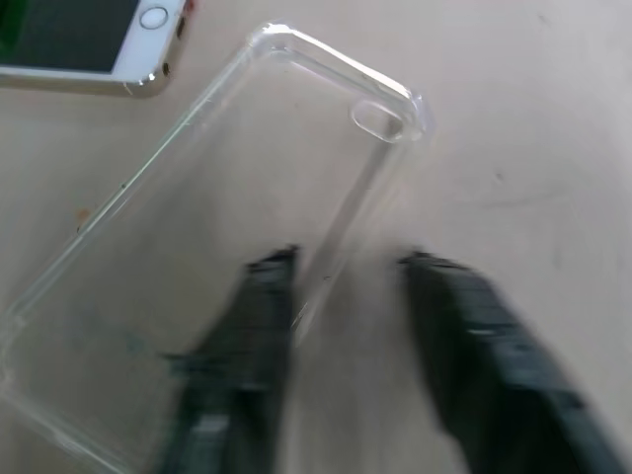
Q: Camera distance of the surface at [466, 147]? (in inches) Roughly is fine. Number only.
A: 5
Q: Which is the more distant of the surface at [384, 394] and the surface at [158, 28]?
A: surface at [158, 28]
Q: Who's closer to the camera, the surface at [39, 414] or the surface at [152, 151]?
A: surface at [39, 414]
